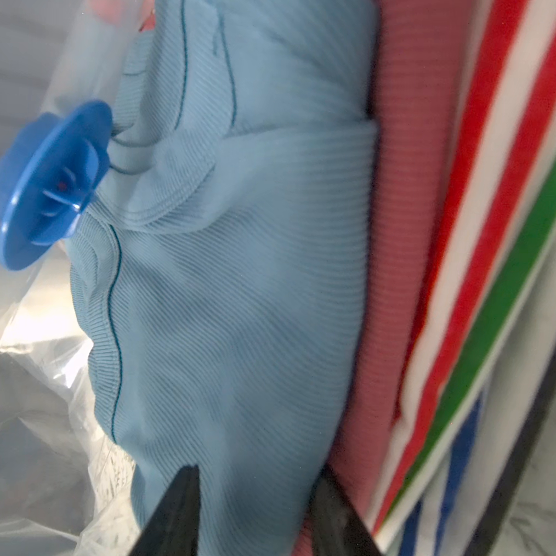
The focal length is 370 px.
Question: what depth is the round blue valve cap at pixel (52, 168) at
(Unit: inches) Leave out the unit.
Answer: 4.1

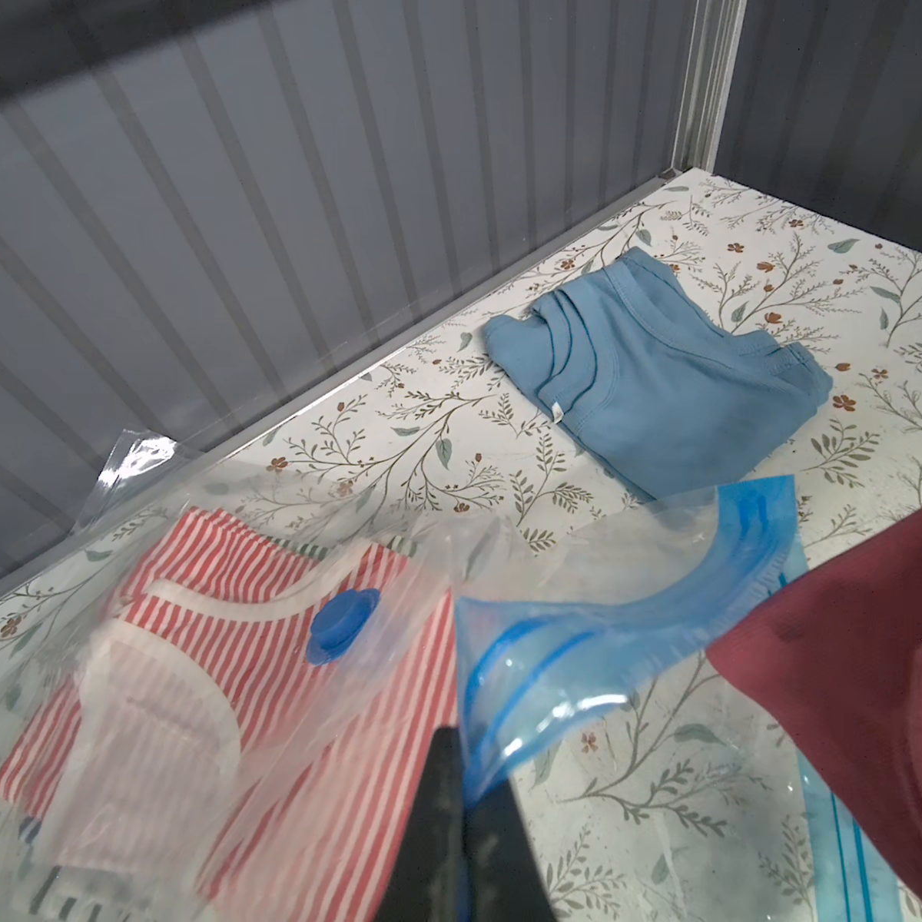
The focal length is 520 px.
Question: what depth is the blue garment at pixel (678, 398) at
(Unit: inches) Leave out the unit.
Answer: 16.5

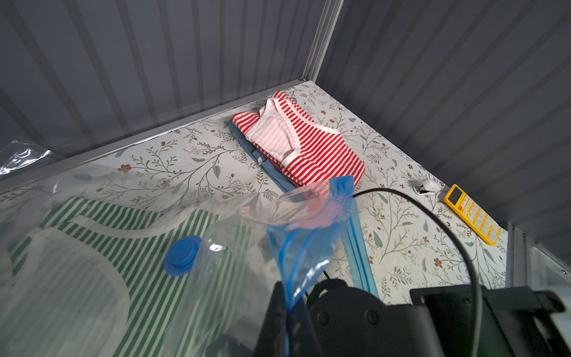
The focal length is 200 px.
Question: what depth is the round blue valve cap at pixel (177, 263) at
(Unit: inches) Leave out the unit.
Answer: 10.0

